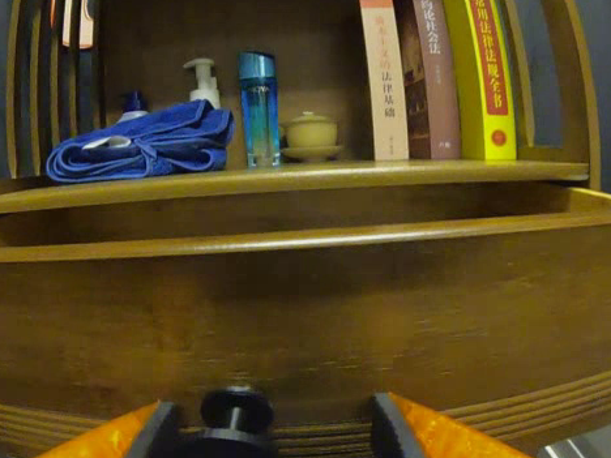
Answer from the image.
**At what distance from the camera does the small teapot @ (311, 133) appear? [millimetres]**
584 millimetres.

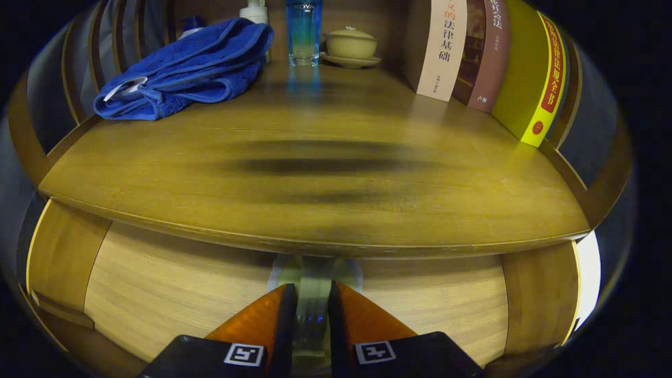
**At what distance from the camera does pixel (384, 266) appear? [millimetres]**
197 millimetres.

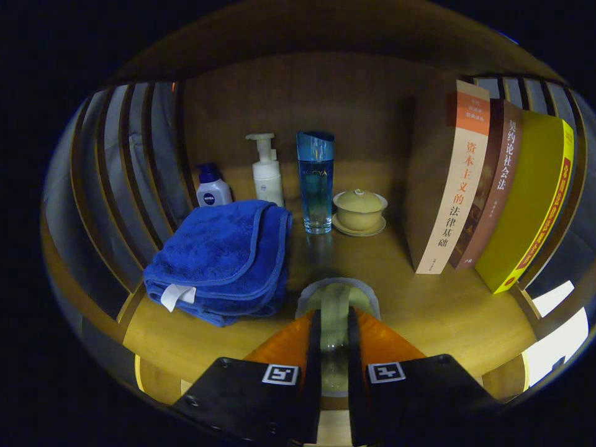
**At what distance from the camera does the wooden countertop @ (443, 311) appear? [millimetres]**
174 millimetres.

